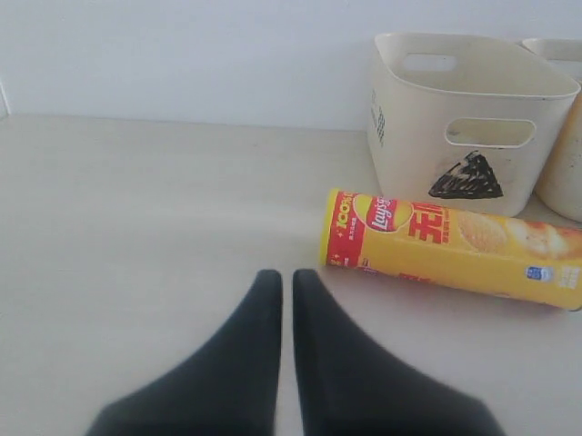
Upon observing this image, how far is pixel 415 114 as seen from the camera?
40.3cm

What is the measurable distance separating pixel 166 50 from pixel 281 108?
6.97 inches

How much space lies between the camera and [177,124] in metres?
0.665

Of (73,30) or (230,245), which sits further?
(73,30)

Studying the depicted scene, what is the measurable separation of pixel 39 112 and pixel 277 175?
1.320ft

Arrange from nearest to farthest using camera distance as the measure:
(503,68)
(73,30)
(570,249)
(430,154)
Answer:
(570,249) < (430,154) < (503,68) < (73,30)

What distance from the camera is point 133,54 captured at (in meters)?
0.627

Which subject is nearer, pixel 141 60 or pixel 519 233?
pixel 519 233

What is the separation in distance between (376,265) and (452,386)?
93 millimetres

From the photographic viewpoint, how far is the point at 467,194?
43.5cm

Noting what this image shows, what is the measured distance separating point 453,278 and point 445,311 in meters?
0.048

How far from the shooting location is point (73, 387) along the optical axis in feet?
0.958

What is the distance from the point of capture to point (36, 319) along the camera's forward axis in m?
0.339

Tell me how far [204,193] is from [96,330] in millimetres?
203

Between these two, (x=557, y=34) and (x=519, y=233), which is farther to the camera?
(x=557, y=34)

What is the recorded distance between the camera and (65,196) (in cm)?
48.6

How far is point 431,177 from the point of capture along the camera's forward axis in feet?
1.396

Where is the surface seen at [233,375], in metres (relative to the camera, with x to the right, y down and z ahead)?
(-0.008, 0.026, 0.066)

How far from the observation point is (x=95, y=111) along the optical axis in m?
0.677

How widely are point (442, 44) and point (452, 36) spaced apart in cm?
1.5

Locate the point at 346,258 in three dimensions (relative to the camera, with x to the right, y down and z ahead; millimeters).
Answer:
(43, 46, 340)

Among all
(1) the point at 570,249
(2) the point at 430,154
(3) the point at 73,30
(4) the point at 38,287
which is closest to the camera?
(1) the point at 570,249

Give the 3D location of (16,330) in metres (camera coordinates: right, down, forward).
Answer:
(-0.198, 0.096, 0.329)
